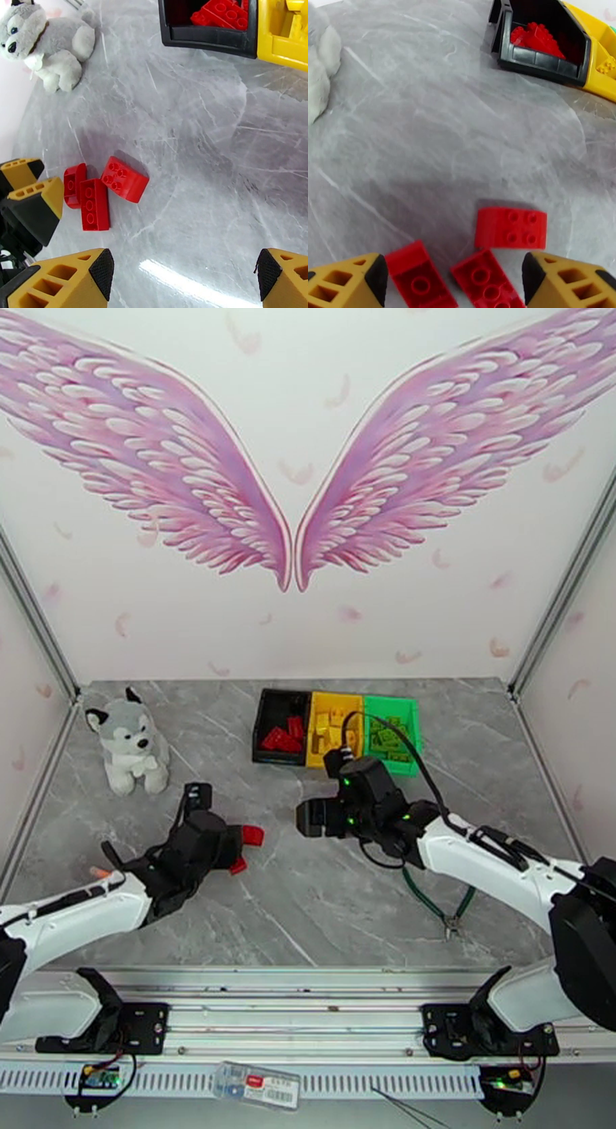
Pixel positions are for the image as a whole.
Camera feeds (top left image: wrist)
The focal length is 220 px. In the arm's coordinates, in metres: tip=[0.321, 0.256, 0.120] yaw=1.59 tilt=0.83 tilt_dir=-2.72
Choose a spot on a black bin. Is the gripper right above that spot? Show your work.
Black bin: pixel (208, 36)
Going straight down, the gripper lands at: (233, 235)
Offset right in the picture ≈ 0.000 m
Offset up in the picture ≈ 0.200 m
Picture right, in the arm's axes = (cos(yaw), sin(yaw)) = (cos(1.59), sin(1.59)) = (-0.019, 1.000)
Picture up, in the arm's axes = (-sin(yaw), cos(yaw)) = (-1.000, -0.019)
Move = offset right * picture right + offset up * picture up = 0.000 * (-0.019, 1.000) + 0.200 * (-1.000, -0.019) = (-0.200, -0.004) m
Target = tip + move = (0.321, 0.256) + (-0.200, -0.004) = (0.121, 0.252) m
Length of the move = sqrt((-0.200)^2 + (-0.004)^2) = 0.200 m
Lined up (within 0.02 m)? 0.200 >= 0.02, so no
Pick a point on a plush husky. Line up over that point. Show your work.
Plush husky: pixel (46, 46)
Going straight down, the gripper lands at: (233, 235)
Offset right in the picture ≈ -0.257 m
Offset up in the picture ≈ 0.276 m
Picture right, in the arm's axes = (cos(yaw), sin(yaw)) = (cos(1.59), sin(1.59)) = (-0.019, 1.000)
Picture up, in the arm's axes = (-sin(yaw), cos(yaw)) = (-1.000, -0.019)
Move = offset right * picture right + offset up * picture up = -0.257 * (-0.019, 1.000) + 0.276 * (-1.000, -0.019) = (-0.271, -0.262) m
Target = tip + move = (0.321, 0.256) + (-0.271, -0.262) = (0.050, -0.006) m
Length of the move = sqrt((-0.271)^2 + (-0.262)^2) = 0.377 m
Lined up before the move (within 0.02 m)? 0.377 >= 0.02, so no
